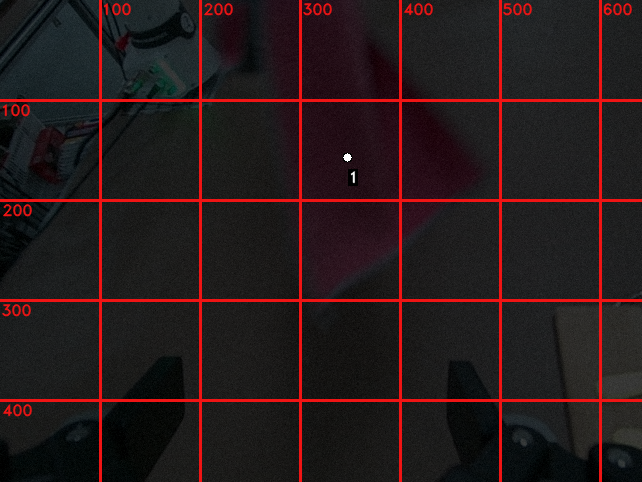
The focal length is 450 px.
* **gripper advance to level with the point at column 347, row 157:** 8.7 centimeters
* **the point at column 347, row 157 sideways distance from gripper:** Right 1.0 centimeters
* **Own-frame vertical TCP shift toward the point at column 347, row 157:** Up
